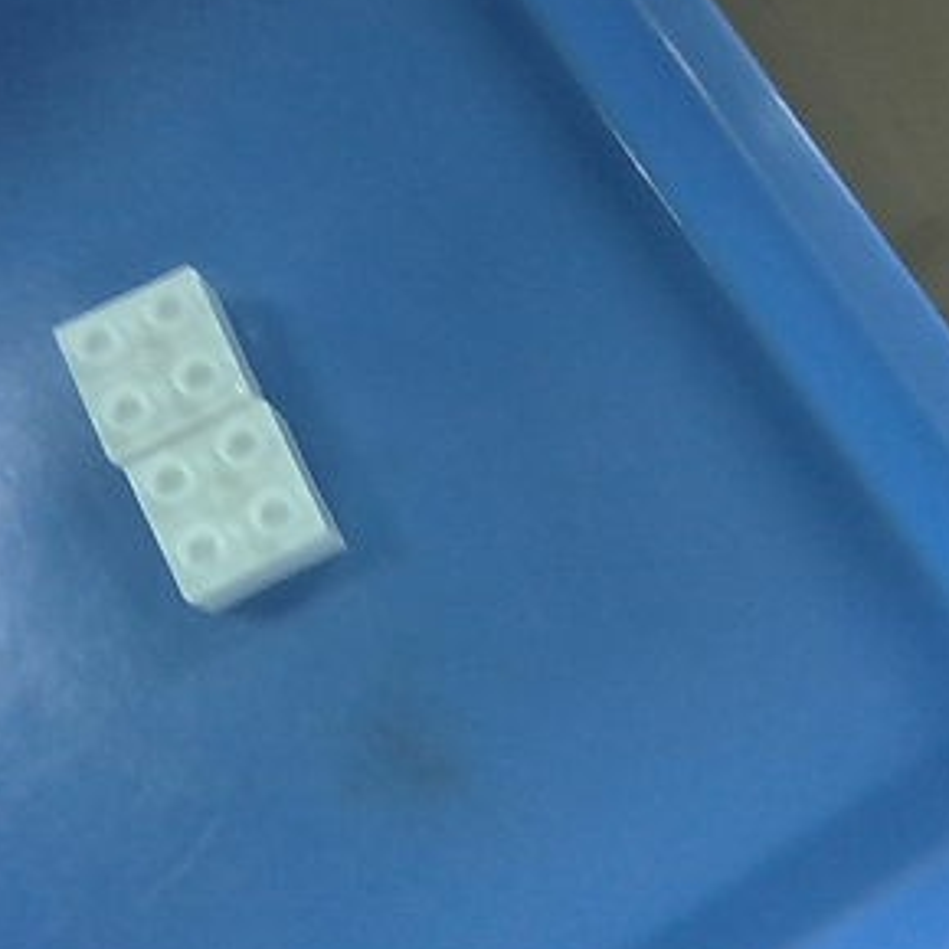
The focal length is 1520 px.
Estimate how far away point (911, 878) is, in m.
0.30
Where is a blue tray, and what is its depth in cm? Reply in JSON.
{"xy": [721, 728], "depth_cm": 31.2}
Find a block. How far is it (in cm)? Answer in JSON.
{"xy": [227, 492], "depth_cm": 30.7}
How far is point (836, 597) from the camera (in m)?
0.32
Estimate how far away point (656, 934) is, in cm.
30.7
